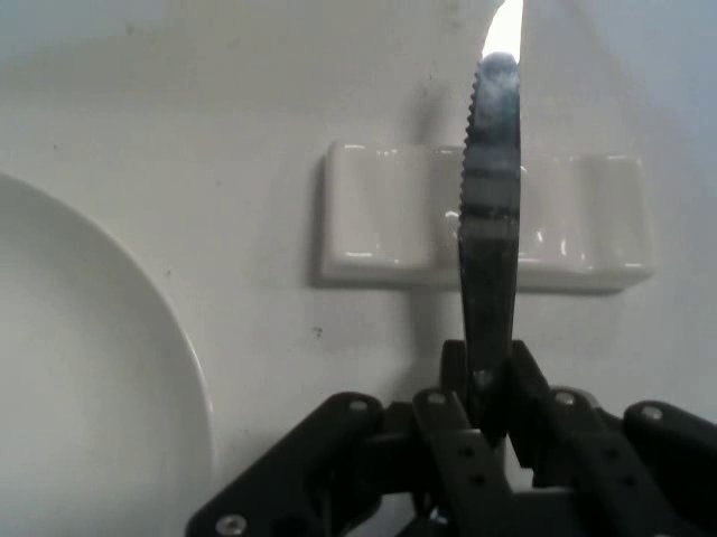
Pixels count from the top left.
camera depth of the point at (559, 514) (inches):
4
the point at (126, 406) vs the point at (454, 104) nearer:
point at (126, 406)
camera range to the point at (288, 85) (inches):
9
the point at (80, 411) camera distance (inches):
8
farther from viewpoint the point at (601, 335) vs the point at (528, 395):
point at (601, 335)
